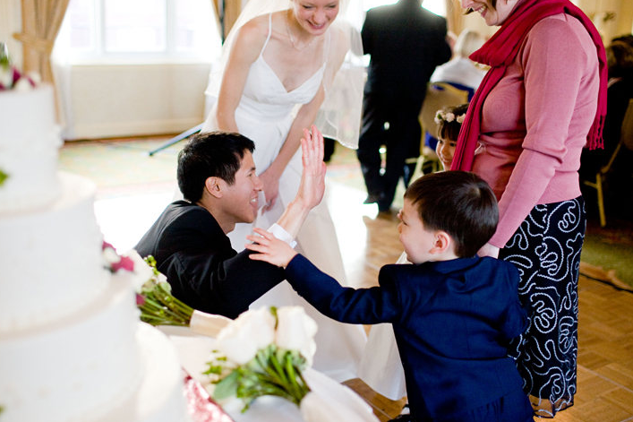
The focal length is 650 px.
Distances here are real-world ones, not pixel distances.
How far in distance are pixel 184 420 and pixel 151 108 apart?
7513mm

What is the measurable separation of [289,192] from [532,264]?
1241mm

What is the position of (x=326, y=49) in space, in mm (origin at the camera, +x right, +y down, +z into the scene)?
(44, -724, 2922)

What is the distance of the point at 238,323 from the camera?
1.16m

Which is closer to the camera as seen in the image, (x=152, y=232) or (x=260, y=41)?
(x=152, y=232)

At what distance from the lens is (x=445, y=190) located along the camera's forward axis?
5.17 feet

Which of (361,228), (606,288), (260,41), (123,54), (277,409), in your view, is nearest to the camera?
(277,409)

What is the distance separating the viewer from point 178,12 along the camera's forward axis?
8324 millimetres

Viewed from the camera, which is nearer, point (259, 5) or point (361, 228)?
point (259, 5)

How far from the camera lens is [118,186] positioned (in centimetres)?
578

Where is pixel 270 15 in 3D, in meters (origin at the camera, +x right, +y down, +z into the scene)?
(-0.19, -0.81, 2.69)

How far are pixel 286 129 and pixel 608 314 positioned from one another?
6.91ft

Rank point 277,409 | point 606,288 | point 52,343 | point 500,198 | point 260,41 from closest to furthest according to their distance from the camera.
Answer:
point 52,343
point 277,409
point 500,198
point 260,41
point 606,288

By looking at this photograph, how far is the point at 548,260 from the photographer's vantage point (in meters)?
1.91

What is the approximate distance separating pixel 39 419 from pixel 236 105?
6.43 ft

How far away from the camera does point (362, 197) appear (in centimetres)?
590

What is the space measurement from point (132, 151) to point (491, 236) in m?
6.24

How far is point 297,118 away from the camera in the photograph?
2980mm

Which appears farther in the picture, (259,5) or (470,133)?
(259,5)

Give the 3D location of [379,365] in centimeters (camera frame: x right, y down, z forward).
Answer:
(24, 58, 244)

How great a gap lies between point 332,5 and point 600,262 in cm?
297

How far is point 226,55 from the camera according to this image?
2903mm

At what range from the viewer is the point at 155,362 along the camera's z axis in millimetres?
1174
